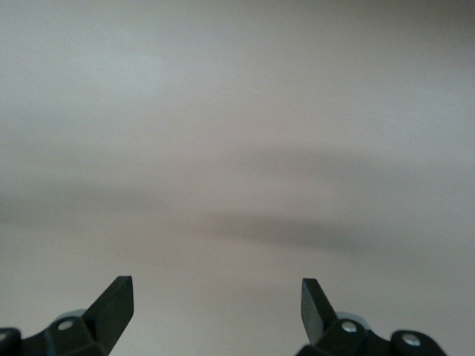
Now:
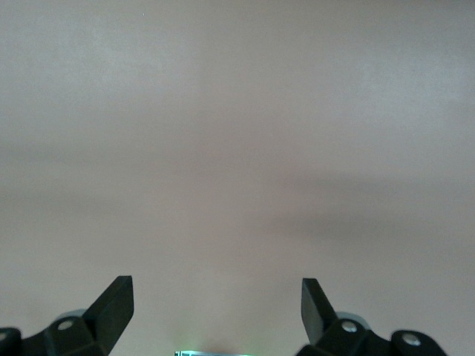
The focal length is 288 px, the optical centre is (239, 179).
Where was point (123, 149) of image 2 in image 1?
[203, 268]
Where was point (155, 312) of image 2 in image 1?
out of view
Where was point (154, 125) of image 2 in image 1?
[251, 240]
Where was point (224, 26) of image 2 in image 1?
[375, 112]
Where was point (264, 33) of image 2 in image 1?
[432, 125]
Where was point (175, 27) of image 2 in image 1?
[302, 110]
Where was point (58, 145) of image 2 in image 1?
[112, 258]
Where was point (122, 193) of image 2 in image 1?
[194, 322]
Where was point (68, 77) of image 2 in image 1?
[136, 170]
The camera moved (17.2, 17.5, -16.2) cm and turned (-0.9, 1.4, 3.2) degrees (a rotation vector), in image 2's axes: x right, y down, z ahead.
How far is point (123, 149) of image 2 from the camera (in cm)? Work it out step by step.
Same point in image 1: (203, 268)
Lens distortion: small
Without the rotation = (203, 268) rotated by (0.9, -1.4, -3.2) degrees = (201, 265)
Shift in y = 265 - 149 = 116 px
Pixels from centre = 265 - 179 = 86 px
Depth = (focal length × move down - pixels from centre × move ahead) / shift = (288 × 17.5 - 86 × (-16.2)) / 116 = (5040 - (-1393.2)) / 116 = 6433.2 / 116 = 55.5 cm
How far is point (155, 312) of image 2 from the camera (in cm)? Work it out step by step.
Same point in image 1: out of view, so can't triangulate
Estimated depth ≈ 64.7 cm
